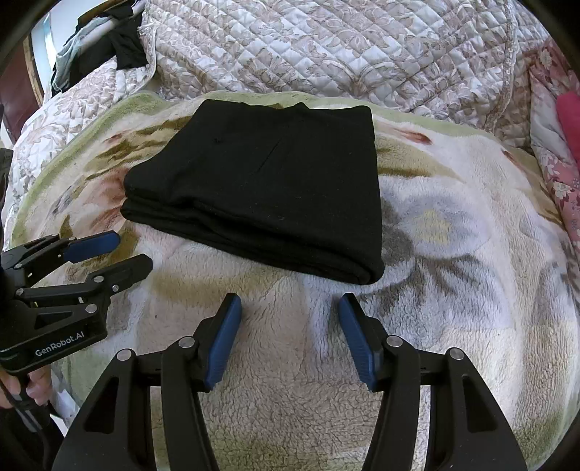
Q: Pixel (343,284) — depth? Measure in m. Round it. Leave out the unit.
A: 0.13
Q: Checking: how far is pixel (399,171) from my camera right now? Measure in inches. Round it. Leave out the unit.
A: 7
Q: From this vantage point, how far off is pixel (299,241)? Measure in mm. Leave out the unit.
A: 115
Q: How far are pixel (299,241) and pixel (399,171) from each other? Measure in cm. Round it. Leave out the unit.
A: 13
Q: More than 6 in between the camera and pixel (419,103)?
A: yes
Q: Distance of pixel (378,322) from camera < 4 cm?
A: no
